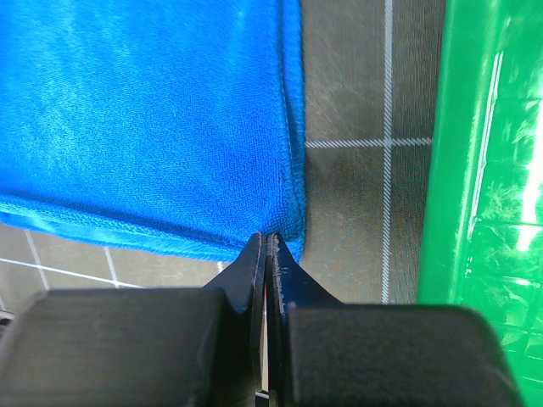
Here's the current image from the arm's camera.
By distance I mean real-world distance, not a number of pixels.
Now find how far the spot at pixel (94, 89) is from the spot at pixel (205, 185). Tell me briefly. About 3.8 inches.
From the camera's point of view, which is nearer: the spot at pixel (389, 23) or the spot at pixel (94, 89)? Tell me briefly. the spot at pixel (389, 23)
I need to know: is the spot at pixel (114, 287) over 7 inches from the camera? yes
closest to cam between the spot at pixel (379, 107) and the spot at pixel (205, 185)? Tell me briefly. The spot at pixel (379, 107), by the look of it.
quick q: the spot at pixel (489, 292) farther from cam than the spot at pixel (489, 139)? yes
